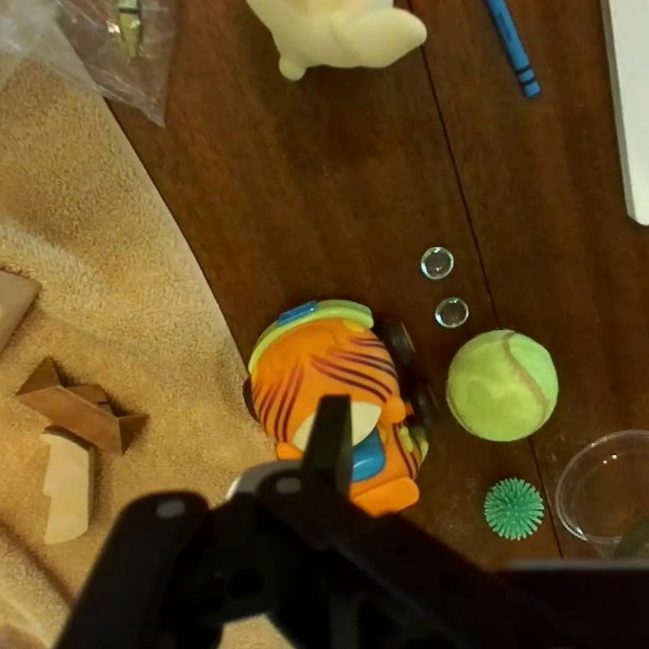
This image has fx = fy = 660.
depth reading for the table at pixel (594, 298) (centimeters) = 40.1
the smaller spiky ball at pixel (515, 508) to the table at pixel (594, 298) dist (centimeters) = 14.1
breadth of the smaller spiky ball at pixel (515, 508) (centimeters) = 3.8
estimated width of the green ball at pixel (502, 386) (centimeters) = 6.1
shallower of the smaller spiky ball at pixel (515, 508) and the green ball at pixel (502, 386) = green ball
